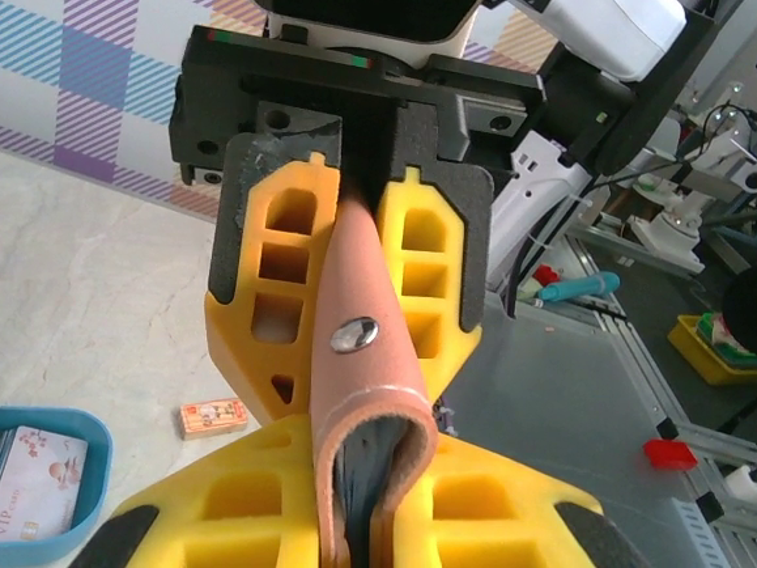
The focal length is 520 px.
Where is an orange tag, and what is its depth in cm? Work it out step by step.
Pixel: (212, 418)
Edge pixels: (211, 401), (216, 433)
Span in pixels = √((216 − 211)² + (433 − 401)²) = 32 px
Actual span ≈ 3.1 cm
Depth = focal length × actual span / span in pixels = 520 × 3.1 / 32 = 50.4 cm
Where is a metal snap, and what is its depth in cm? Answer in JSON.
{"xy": [354, 333], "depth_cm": 6.3}
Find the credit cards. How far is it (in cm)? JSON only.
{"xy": [18, 463], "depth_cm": 37.3}
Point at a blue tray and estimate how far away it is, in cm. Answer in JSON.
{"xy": [100, 456], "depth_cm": 40.1}
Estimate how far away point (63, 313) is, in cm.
51.8
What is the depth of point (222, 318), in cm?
10.6
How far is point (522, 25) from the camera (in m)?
0.654
